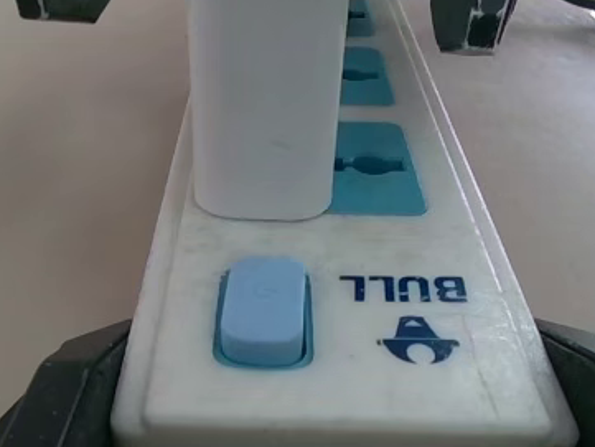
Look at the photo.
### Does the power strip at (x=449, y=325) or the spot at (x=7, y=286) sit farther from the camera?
The spot at (x=7, y=286).

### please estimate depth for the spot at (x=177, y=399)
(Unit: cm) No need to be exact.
Roughly 8cm.

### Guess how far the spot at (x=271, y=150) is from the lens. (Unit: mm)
Roughly 100mm.

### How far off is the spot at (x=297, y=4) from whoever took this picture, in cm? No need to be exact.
Roughly 9cm.

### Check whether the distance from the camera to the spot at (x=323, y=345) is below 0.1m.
Yes.

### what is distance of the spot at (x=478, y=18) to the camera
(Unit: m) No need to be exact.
Roughly 0.10m.

